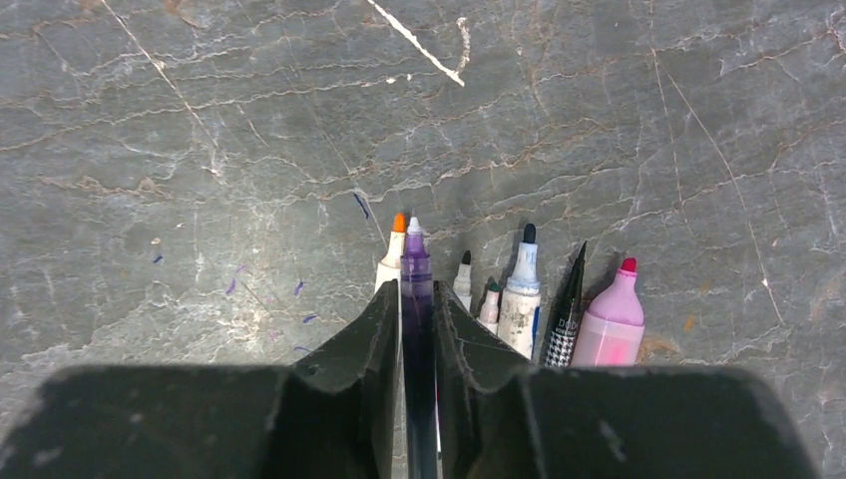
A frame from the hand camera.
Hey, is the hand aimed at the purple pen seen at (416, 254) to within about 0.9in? yes
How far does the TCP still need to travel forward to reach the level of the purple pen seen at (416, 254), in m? 0.006m
